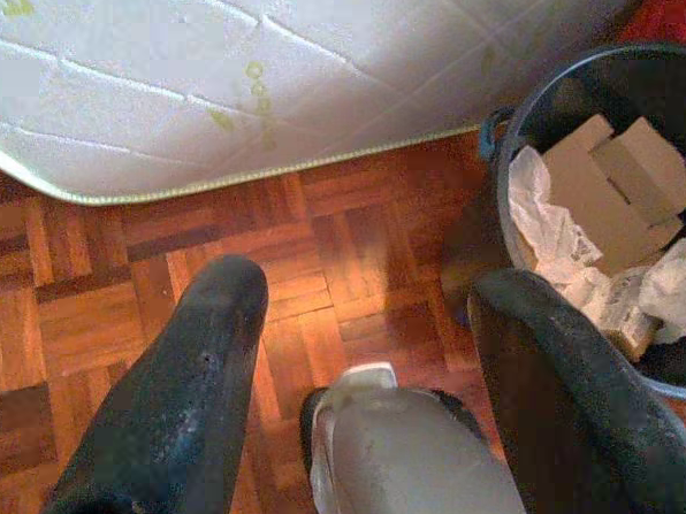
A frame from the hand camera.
Say the depth of the parquet floor at pixel (345, 262). (Unit: millimetres) Roughly is fine. -> Depth: 622 millimeters.
Would you say the surface at (178, 265) or the surface at (532, 383) is farther from the camera? -> The more distant is the surface at (178, 265).
Looking from the camera, how much further away is the surface at (35, 399) than the surface at (489, 211), in millimetres? Roughly is fine. -> By about 167 millimeters.
Find the distance between the surface at (662, 227) and the camera. (Unit: millimetres) Roughly is fine. -> I'd estimate 498 millimeters.
